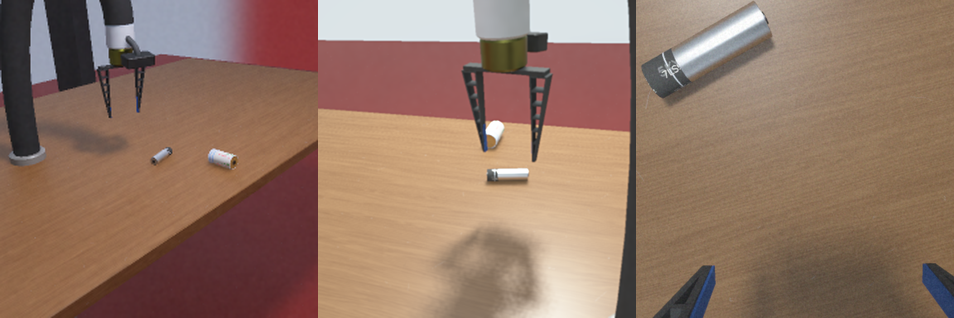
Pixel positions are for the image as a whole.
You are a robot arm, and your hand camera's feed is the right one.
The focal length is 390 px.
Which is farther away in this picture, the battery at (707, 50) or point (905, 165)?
It would be point (905, 165).
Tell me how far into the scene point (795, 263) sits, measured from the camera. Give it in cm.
24.5 centimetres, roughly.
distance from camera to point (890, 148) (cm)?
Point (890, 148) sits about 23.5 centimetres away.
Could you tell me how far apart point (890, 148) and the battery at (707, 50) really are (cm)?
It comes to 12.0 centimetres.
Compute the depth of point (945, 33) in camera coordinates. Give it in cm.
Close to 22.5 centimetres.
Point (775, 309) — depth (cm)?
I'd say 25.0 centimetres.
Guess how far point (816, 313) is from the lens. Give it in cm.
That's 25.2 centimetres.
